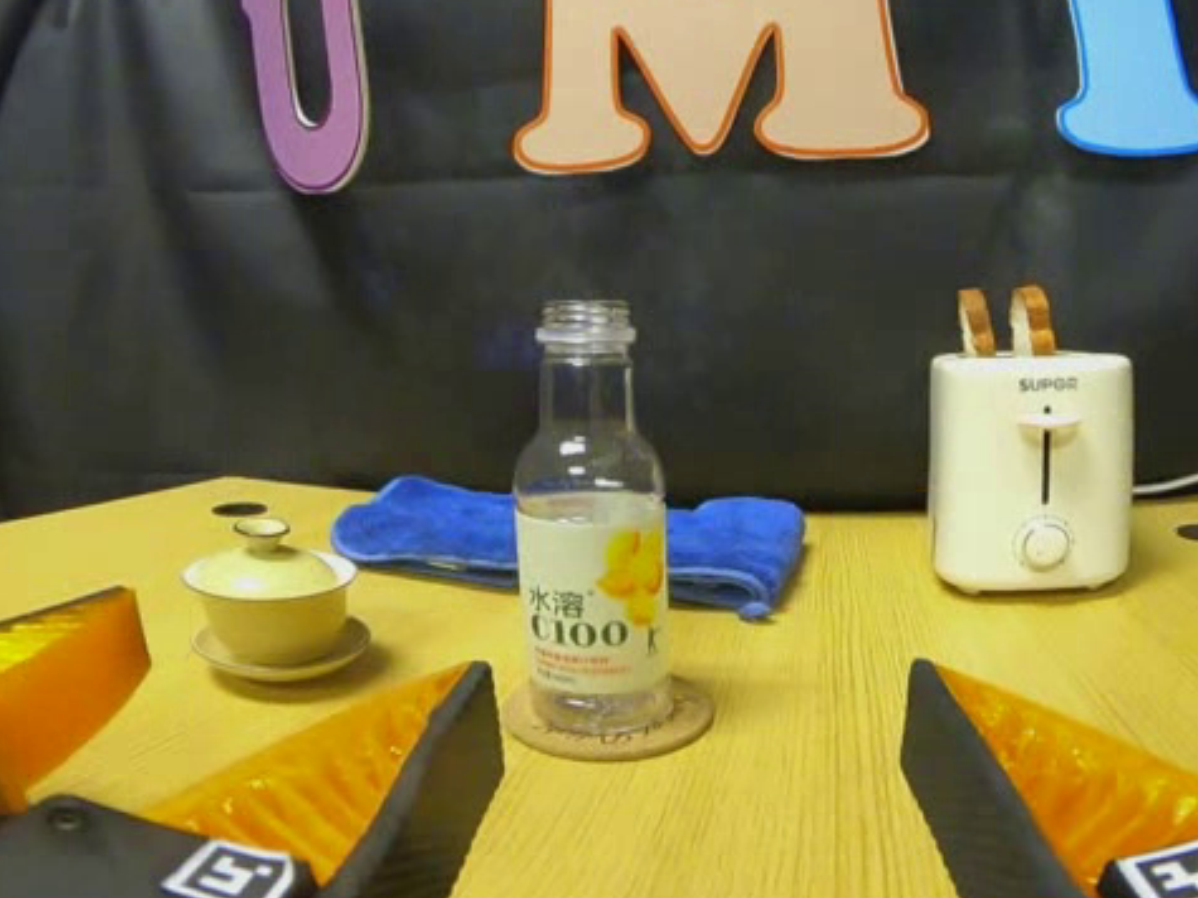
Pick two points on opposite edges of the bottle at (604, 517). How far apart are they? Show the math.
Physical size: about 5.8 cm
Edges: (518, 520), (664, 516)
Size in the image = sqrt((664 - 518)^2 + (520 - 516)^2) = 146 px
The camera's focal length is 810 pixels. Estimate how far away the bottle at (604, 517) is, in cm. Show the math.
Depth = focal length * physical size / size in the image = 810 * 5.8 / 146 = 32.2 cm
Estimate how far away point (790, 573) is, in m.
0.527
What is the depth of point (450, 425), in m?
0.762
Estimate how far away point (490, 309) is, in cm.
74.0
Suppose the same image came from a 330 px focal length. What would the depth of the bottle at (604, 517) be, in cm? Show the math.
Depth = focal length * physical size / size in the image = 330 * 5.8 / 146 = 13.1 cm
